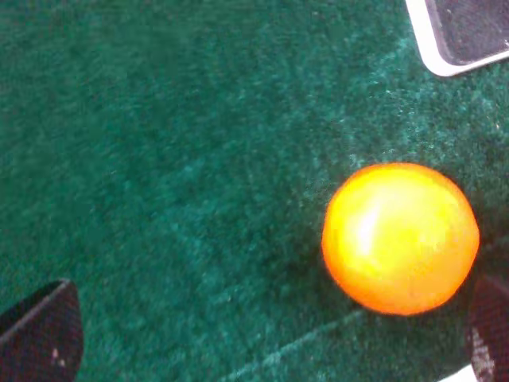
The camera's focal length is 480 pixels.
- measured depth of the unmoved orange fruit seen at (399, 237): 22.3 centimeters
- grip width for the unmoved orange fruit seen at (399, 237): 7.4 centimeters
